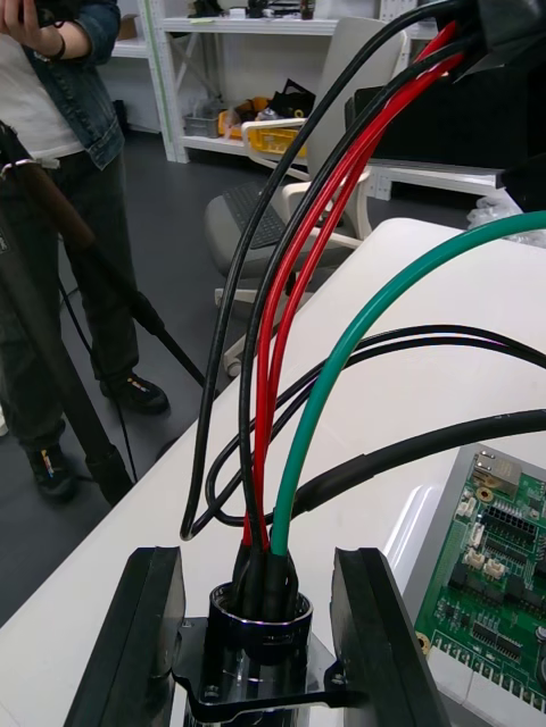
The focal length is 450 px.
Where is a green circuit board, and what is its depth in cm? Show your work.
Pixel: (486, 596)
Opposite edges: (480, 451), (480, 673)
Size in pixels = 673 - 451 = 222 px
Actual size ≈ 12.3 cm
Distance = focal length * actual size / size in pixels = 450 * 12.3 / 222 = 24.9 cm
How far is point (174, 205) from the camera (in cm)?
288.7
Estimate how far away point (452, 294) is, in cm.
67.4
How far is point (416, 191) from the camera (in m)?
2.648
